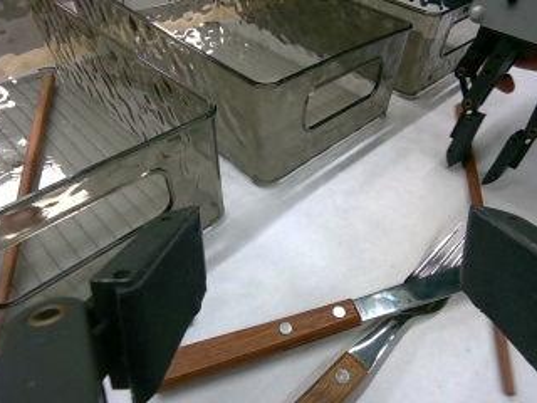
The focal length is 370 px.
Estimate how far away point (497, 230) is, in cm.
8.4
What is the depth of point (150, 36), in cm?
25.0
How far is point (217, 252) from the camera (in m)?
0.209
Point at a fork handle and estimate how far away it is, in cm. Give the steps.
Location: (212, 356)
Endpoints: (253, 327), (262, 356)
Size in the image = sqrt((262 - 253)^2 + (356 - 327)^2) = 30 px
Physical size ≈ 1.3 cm
Distance = focal length * physical size / size in the image = 370 * 1.3 / 30 = 16.0 cm
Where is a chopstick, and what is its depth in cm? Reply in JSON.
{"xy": [32, 158], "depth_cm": 24.4}
